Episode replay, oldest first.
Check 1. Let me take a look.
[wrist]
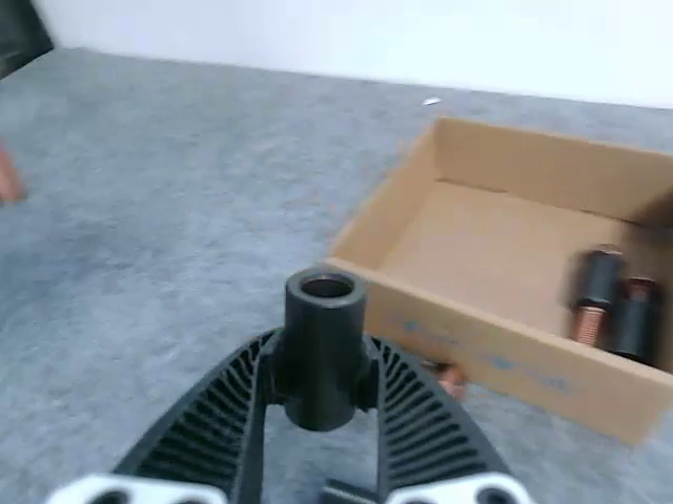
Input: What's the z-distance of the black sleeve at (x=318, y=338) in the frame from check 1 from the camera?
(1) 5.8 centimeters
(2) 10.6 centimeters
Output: 2
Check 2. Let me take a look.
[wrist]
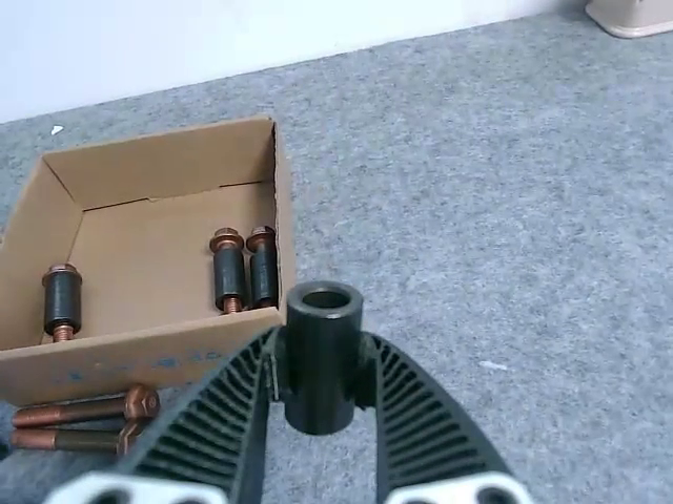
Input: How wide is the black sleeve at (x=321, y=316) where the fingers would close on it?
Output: 1.6 centimeters
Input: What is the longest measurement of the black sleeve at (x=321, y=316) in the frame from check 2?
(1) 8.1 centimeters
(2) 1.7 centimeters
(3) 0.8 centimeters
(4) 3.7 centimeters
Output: 4
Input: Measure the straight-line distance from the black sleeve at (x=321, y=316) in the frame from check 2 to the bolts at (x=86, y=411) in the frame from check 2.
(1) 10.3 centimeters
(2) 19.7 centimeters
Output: 2
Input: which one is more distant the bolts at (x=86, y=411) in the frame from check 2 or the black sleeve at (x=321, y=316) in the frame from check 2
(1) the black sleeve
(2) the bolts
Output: 2
